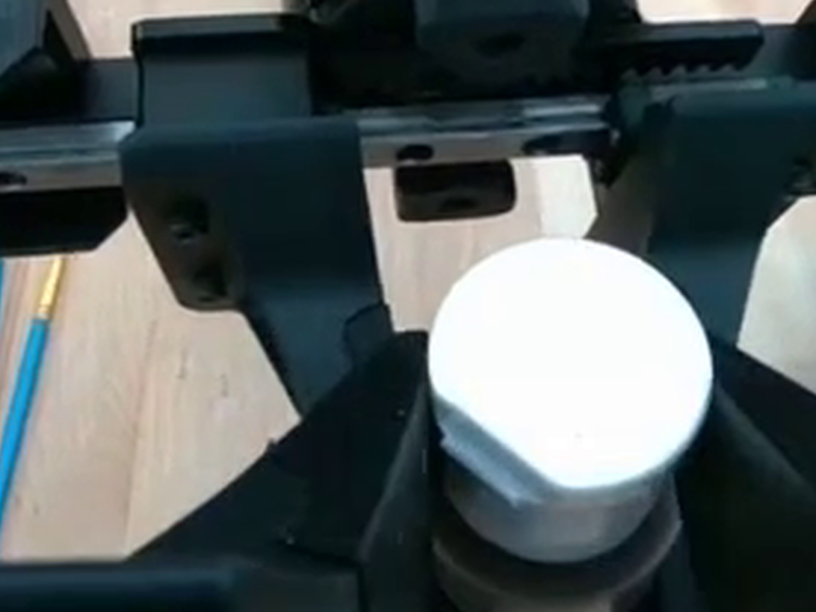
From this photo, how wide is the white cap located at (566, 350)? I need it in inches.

1.0 inches

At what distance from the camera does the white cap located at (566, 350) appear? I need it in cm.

8.9 centimetres

